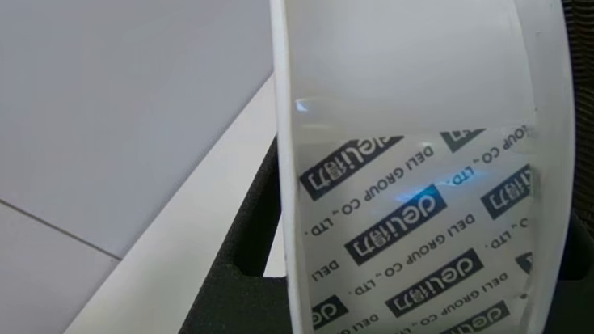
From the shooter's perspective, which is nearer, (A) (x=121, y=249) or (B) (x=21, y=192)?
(B) (x=21, y=192)

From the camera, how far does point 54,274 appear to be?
0.605 metres

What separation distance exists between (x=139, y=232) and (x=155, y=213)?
2.8 cm

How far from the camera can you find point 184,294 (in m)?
0.544

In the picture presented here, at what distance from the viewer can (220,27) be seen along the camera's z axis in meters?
0.605

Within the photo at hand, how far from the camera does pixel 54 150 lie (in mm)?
558

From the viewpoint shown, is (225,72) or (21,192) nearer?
(21,192)

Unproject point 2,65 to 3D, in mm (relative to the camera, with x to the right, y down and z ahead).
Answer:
(-273, -96, 508)

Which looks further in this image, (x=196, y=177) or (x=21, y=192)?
(x=196, y=177)

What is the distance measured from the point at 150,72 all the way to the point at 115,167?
0.112 meters

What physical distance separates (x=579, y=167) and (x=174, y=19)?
43.0 centimetres

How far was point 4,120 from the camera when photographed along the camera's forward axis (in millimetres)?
527

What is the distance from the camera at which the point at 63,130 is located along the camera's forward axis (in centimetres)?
55.6

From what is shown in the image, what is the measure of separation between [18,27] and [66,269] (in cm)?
26.5

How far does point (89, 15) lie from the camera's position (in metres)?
0.529

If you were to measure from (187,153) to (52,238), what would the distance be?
0.551 ft

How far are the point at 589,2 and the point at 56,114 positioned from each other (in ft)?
1.607

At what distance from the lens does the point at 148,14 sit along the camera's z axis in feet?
1.831

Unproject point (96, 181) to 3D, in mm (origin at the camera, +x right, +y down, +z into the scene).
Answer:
(-215, 15, 590)

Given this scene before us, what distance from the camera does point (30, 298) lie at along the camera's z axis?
1.972 feet

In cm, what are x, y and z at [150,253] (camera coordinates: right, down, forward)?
(-16.3, 9.7, 61.5)
